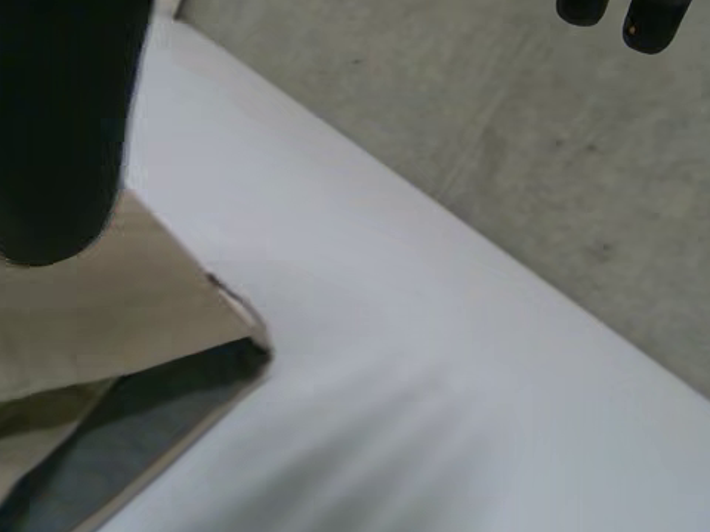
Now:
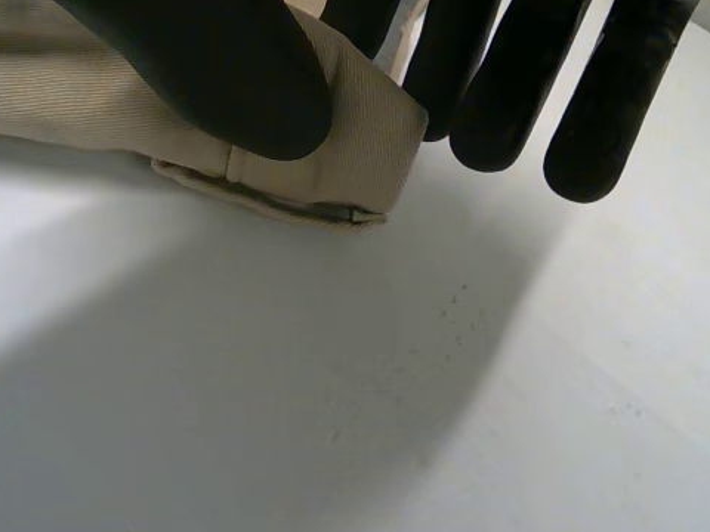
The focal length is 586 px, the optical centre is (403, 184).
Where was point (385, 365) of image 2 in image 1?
out of view
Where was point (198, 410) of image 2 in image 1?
out of view
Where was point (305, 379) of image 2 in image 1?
out of view
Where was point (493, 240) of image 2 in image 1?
out of view
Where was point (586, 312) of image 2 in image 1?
out of view
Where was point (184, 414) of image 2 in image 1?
out of view
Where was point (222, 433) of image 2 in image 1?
out of view
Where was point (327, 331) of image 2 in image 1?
out of view
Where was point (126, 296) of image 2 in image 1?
out of view
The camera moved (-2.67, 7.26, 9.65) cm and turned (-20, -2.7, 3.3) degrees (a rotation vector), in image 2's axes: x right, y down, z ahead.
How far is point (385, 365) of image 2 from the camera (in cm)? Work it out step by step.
In image 1: out of view, so can't triangulate
Estimated depth ≈ 22.1 cm
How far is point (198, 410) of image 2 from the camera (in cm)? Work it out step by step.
In image 1: out of view, so can't triangulate
Estimated depth ≈ 19.0 cm
